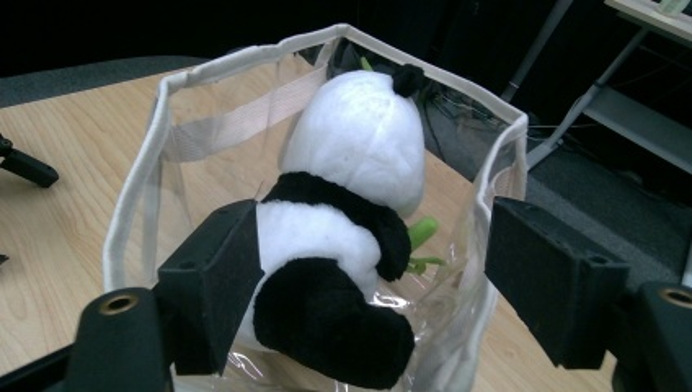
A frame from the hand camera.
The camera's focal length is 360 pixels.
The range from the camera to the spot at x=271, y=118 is 28.3 centimetres.
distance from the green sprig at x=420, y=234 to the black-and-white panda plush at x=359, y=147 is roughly 7.8 centimetres
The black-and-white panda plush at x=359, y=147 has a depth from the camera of 21.9 centimetres.
